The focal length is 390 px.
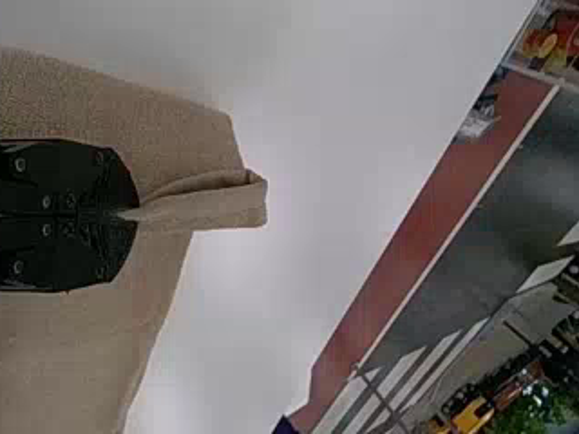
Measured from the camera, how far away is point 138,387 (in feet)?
1.597

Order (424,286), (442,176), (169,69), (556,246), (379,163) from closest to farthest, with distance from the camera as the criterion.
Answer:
(169,69) < (379,163) < (442,176) < (424,286) < (556,246)

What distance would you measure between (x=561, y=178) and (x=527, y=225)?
587 millimetres

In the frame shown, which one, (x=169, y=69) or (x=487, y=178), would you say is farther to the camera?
(x=487, y=178)

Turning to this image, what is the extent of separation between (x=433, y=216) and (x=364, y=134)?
2.822 m

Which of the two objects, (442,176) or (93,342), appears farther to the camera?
(442,176)

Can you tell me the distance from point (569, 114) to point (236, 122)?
11.920 feet

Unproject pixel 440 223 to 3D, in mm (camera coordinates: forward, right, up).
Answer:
(3069, 1157, -49)

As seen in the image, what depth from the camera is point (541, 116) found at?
9.328ft

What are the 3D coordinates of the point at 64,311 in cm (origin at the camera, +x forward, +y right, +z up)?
(33.5, -19.9, -8.4)

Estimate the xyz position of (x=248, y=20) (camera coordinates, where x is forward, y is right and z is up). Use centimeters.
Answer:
(28.8, -3.0, 14.6)

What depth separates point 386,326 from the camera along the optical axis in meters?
3.451

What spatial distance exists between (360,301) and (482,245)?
130.9 centimetres

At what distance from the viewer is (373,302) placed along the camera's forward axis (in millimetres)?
3445

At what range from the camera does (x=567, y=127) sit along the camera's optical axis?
3247mm

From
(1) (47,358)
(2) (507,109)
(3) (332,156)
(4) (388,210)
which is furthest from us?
(2) (507,109)

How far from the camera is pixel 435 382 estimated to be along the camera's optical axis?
6393 millimetres

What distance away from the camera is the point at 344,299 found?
0.676 metres

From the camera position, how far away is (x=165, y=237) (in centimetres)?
35.6

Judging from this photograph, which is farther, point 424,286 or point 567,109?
point 424,286

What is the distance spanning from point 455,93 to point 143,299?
0.438m

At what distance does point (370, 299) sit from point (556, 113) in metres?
2.008

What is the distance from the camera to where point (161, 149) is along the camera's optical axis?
11.69 inches
